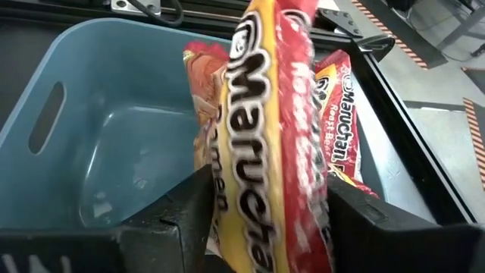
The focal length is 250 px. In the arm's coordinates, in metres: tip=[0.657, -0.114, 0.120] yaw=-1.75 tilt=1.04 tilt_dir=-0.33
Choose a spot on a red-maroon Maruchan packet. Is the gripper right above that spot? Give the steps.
Red-maroon Maruchan packet: pixel (276, 91)
Spot straight below the gripper: (267, 178)
Error right in the image ≈ -0.013 m (measured in the arm's xy plane; from this camera angle, the point appears right of the landing spot)
Error up in the image ≈ 0.001 m
Image right, in the arm's axes = (cos(yaw), sin(yaw)) = (cos(-1.75), sin(-1.75)) = (-0.178, -0.984)
Image up, in the arm's axes = (-sin(yaw), cos(yaw)) = (0.984, -0.178)
Move = error right * image right + error up * image up = -0.013 * (-0.178, -0.984) + 0.001 * (0.984, -0.178) = (0.003, 0.013) m
Goal = tip + move = (0.657, -0.114) + (0.003, 0.013) = (0.660, -0.101) m
Distance to move = sqrt(0.003^2 + 0.013^2) = 0.013 m
Lined up (within 0.02 m)? 0.013 < 0.02, so yes
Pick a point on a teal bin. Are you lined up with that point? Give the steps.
Teal bin: pixel (92, 129)
Spot straight below the gripper: (267, 178)
Error right in the image ≈ -0.104 m
Error up in the image ≈ 0.059 m
Image right, in the arm's axes = (cos(yaw), sin(yaw)) = (cos(-1.75), sin(-1.75)) = (-0.178, -0.984)
Image up, in the arm's axes = (-sin(yaw), cos(yaw)) = (0.984, -0.178)
Move = error right * image right + error up * image up = -0.104 * (-0.178, -0.984) + 0.059 * (0.984, -0.178) = (0.077, 0.092) m
Goal = tip + move = (0.657, -0.114) + (0.077, 0.092) = (0.734, -0.022) m
Distance to move = sqrt(0.077^2 + 0.092^2) = 0.120 m
Lined up (within 0.02 m)? 0.120 >= 0.02, so no
